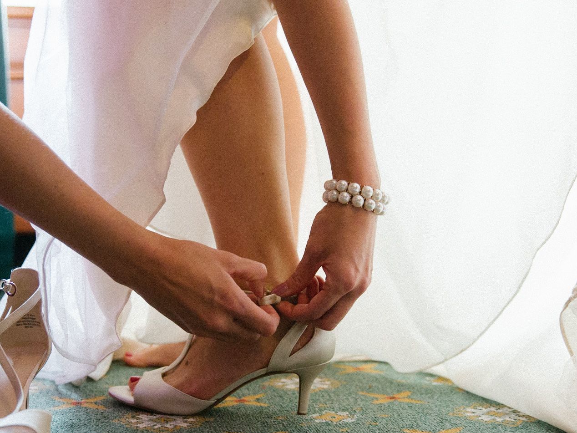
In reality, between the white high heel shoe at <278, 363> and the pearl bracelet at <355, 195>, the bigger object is the white high heel shoe.
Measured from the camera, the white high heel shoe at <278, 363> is 1005 mm away.
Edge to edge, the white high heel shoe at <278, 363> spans 77 mm.
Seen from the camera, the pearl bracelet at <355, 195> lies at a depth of 937 mm.
